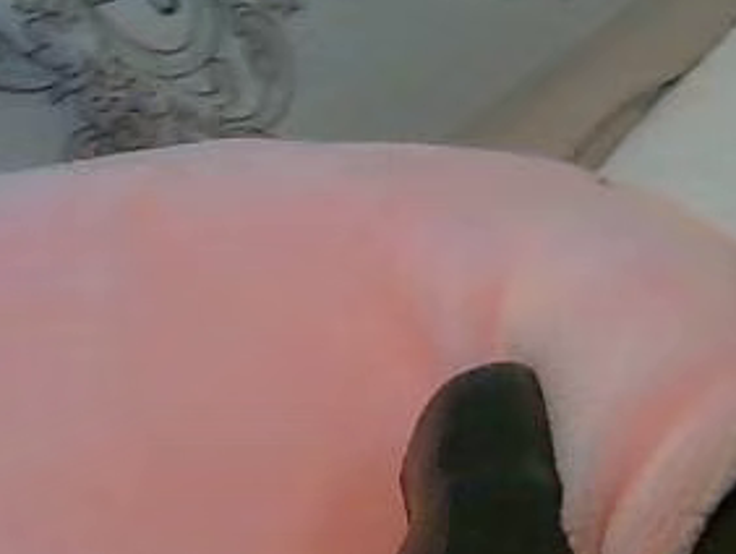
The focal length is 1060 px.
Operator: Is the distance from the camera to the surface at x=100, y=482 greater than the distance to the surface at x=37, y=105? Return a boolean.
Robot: False
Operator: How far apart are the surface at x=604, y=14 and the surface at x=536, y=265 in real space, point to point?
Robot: 80.2 centimetres
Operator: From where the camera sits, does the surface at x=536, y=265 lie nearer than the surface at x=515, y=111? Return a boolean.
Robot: True
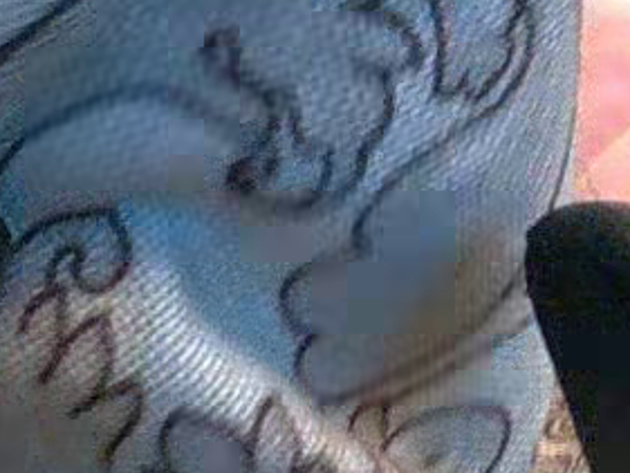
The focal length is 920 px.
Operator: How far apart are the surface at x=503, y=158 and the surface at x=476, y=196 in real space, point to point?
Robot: 0.5 centimetres
